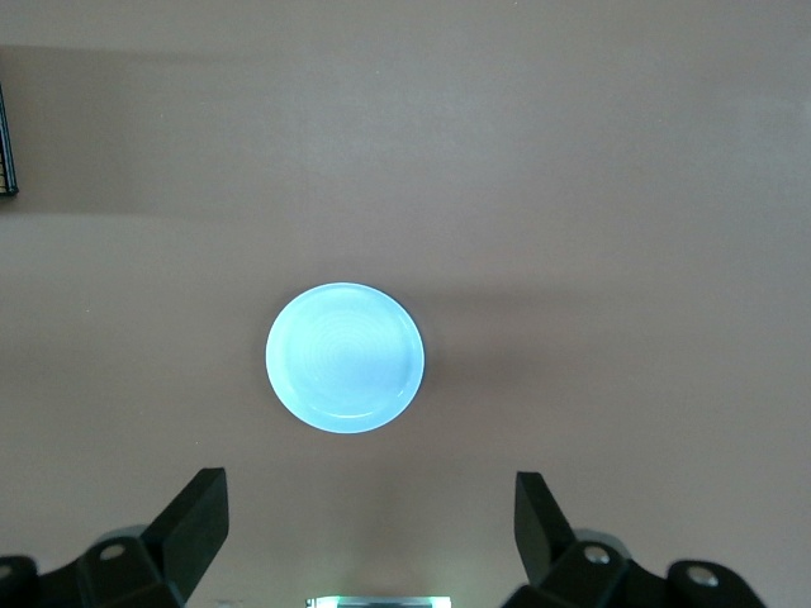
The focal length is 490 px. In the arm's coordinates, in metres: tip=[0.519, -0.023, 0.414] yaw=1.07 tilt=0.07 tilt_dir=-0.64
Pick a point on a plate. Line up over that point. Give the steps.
Plate: at (345, 355)
Spot straight below the gripper: (399, 289)
Gap right in the image ≈ -0.066 m
Gap up in the image ≈ -0.079 m
Image right, in the arm's axes = (cos(yaw), sin(yaw)) = (cos(1.07), sin(1.07)) = (0.480, 0.877)
Image up, in the arm's axes = (-sin(yaw), cos(yaw)) = (-0.877, 0.480)
Move = gap right * image right + gap up * image up = -0.066 * (0.480, 0.877) + (-0.079) * (-0.877, 0.480) = (0.038, -0.096) m
Goal = tip + move = (0.519, -0.023) + (0.038, -0.096) = (0.557, -0.119) m
Distance to move = sqrt(0.038^2 + (-0.096)^2) = 0.103 m
Lined up before moving (within 0.02 m)? 0.103 >= 0.02, so no
